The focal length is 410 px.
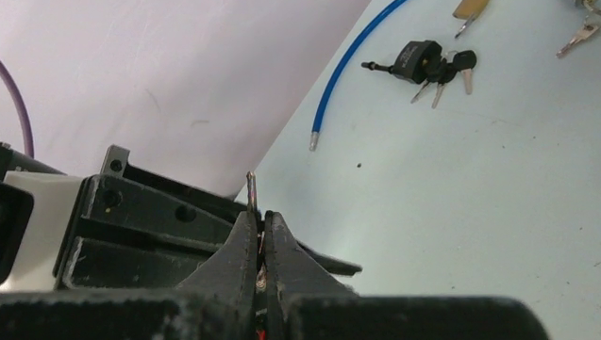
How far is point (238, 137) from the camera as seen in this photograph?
791 millimetres

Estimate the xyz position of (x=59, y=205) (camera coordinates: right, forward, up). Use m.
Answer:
(-0.109, 0.173, -0.016)

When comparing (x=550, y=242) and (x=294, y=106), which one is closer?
(x=550, y=242)

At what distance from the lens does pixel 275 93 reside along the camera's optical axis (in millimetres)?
794

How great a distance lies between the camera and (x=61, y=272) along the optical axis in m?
0.166

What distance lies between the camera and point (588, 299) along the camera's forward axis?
1.061 ft

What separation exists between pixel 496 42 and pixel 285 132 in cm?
36.4

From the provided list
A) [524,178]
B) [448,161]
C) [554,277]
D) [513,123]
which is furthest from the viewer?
[448,161]

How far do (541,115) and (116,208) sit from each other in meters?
0.407

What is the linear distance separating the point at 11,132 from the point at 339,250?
0.540 metres

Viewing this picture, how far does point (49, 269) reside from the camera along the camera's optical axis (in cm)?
16.6

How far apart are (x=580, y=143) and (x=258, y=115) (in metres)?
0.537

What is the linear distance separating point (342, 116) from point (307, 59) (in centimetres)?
21.1

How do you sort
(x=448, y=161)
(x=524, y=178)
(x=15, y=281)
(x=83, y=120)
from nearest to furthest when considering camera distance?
(x=15, y=281)
(x=524, y=178)
(x=448, y=161)
(x=83, y=120)

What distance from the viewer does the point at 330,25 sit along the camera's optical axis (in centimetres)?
79.7

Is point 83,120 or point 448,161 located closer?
point 448,161

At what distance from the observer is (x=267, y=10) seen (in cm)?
73.0

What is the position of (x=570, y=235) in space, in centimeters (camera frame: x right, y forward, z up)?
(22.1, 35.2, -5.5)

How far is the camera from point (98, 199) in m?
0.170

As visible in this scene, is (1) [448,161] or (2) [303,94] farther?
(2) [303,94]

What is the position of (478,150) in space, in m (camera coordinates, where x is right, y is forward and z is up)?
(0.188, 0.449, 0.021)

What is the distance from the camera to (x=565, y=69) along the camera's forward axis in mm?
425

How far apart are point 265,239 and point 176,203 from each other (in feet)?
0.273
